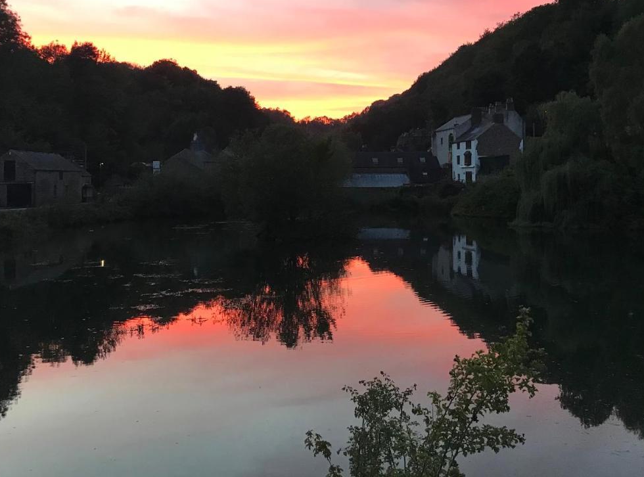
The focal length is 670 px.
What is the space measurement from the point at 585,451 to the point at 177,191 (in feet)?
181

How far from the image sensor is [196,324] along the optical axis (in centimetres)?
1882

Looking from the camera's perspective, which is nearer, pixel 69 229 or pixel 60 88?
pixel 69 229

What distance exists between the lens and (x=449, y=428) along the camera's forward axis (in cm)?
554

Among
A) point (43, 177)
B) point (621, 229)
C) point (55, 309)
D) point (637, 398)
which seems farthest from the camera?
point (43, 177)

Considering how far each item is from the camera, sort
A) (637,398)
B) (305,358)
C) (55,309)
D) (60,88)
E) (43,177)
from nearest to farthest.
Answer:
1. (637,398)
2. (305,358)
3. (55,309)
4. (43,177)
5. (60,88)

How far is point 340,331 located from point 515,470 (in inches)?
361

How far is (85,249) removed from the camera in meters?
37.2

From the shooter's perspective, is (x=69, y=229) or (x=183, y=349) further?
(x=69, y=229)

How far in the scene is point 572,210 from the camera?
142 ft

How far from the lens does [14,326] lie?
1826 cm

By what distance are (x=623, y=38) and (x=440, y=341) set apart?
33257mm

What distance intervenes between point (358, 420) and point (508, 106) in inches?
2799

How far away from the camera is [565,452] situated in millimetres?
9661

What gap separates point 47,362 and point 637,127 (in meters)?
37.3

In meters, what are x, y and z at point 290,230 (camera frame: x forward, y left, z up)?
(43.02, 2.06, 0.49)

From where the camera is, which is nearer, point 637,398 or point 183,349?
point 637,398

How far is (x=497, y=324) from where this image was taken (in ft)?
59.5

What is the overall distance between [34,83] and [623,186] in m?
59.3

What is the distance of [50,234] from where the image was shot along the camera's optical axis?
45.8 metres

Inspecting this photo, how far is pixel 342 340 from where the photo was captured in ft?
55.6

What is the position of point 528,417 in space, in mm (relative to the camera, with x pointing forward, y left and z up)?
(11167, -3401, -2948)

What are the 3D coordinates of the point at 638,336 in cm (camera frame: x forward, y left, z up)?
(1656, -771, -238)
